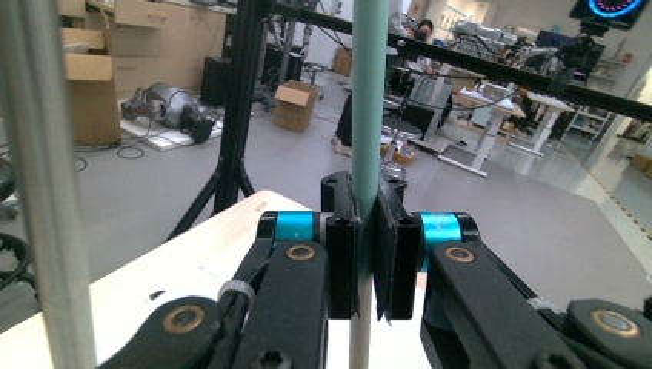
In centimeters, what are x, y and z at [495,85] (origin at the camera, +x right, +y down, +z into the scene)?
(157.7, -92.1, 308.6)

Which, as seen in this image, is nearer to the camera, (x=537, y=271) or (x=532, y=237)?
(x=537, y=271)

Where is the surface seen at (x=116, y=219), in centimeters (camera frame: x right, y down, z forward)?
(-93.1, 15.4, 146.9)

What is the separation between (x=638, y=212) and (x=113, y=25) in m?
4.664

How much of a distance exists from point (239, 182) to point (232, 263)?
986mm

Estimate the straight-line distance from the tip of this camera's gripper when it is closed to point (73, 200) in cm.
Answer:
10.8

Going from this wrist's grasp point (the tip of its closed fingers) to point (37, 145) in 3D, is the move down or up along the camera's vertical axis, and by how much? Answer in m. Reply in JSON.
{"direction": "up", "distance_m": 0.021}

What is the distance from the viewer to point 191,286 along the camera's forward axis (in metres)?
0.447

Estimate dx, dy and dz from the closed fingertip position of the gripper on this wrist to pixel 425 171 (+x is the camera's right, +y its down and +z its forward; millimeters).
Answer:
(848, -120, 2783)

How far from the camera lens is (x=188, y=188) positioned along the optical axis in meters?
1.816

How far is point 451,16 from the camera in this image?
407.2 cm

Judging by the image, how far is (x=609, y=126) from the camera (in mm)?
4773

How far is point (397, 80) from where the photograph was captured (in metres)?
3.896

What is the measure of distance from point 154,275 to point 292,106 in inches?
102.39

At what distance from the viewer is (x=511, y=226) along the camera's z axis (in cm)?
232.5

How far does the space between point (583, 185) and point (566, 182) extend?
26.4cm

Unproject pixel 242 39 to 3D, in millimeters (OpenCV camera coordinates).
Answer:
(-306, -529, 1212)

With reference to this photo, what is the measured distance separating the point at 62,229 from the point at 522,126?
18.039 feet

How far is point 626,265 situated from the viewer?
7.324 feet

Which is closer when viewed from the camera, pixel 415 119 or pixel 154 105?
pixel 154 105

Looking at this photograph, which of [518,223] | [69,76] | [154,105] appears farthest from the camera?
[518,223]

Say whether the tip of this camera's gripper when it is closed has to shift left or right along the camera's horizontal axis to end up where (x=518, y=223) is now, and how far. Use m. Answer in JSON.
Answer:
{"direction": "right", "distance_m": 1.389}

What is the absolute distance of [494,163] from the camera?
11.868 ft

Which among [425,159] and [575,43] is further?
[425,159]

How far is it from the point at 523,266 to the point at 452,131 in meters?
2.646

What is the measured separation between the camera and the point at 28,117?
107mm

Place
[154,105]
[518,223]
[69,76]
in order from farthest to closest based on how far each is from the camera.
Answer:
[518,223]
[154,105]
[69,76]
